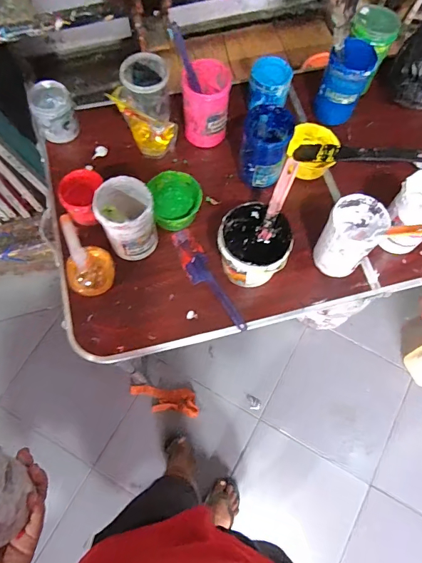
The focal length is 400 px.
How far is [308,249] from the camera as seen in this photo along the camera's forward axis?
0.809m

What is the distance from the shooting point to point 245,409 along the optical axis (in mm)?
1346

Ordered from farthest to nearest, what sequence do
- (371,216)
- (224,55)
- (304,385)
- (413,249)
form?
(224,55), (304,385), (413,249), (371,216)

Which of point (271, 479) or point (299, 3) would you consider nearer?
point (271, 479)

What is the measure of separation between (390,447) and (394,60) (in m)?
1.143

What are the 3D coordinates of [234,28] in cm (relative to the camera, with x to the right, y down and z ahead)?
(10.2, -111.5, 175.6)

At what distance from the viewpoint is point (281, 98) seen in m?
0.860

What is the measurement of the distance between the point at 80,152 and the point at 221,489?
1033 millimetres

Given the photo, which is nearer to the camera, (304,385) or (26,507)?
(26,507)

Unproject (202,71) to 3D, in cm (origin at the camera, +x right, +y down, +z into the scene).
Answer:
(-1.6, -42.0, 79.8)

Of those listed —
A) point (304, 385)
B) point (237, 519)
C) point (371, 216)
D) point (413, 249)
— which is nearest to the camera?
point (371, 216)

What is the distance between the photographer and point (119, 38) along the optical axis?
178.1cm

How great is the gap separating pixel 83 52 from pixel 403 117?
4.735 feet

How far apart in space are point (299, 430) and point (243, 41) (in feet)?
5.214

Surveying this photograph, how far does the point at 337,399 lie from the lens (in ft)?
4.554

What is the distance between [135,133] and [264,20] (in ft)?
4.267

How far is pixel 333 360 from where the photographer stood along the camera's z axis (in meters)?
1.419

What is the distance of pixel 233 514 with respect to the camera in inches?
48.61

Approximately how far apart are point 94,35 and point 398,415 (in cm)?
194.1

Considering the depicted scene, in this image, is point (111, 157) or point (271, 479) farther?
point (271, 479)

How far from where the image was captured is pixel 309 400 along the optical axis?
1.387 meters

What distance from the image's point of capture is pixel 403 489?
1.273 m

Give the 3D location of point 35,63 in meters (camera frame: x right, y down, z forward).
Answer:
(-0.753, -0.933, 1.710)
